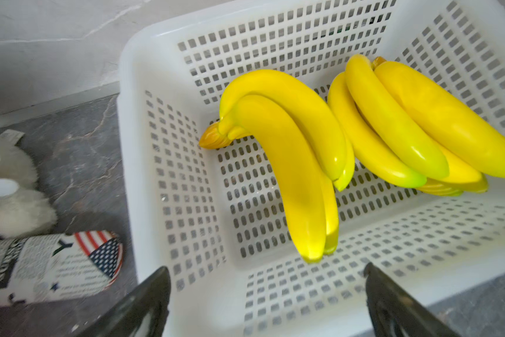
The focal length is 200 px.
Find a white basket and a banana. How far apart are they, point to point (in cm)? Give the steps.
White basket: at (206, 212), depth ≈ 20.6 cm
Banana: at (373, 152), depth ≈ 19.2 cm
Gap across the image ≈ 17.6 cm
Depth gap = 20.6 − 19.2 = 1.4 cm
Distance = √(gap across the image² + depth gap²) = √(17.6² + 1.4²) = 17.7 cm
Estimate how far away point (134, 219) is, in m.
0.140
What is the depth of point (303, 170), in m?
0.165
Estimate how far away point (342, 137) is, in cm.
16.9
